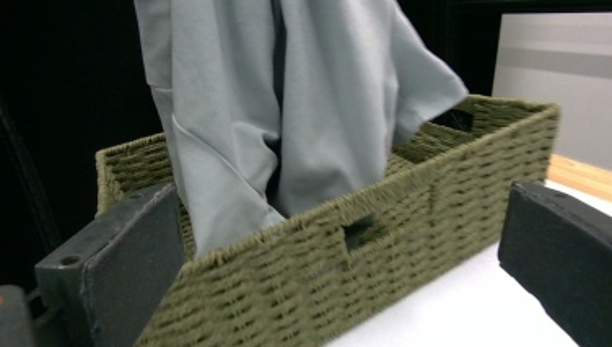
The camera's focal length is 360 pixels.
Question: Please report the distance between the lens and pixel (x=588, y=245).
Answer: about 68 mm

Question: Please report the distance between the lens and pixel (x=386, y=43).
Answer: about 243 mm

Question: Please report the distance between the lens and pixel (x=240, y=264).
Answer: about 210 mm

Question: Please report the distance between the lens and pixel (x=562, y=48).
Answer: about 1248 mm

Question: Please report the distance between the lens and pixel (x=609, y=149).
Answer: about 1220 mm

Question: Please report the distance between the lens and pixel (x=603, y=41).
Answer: about 1141 mm

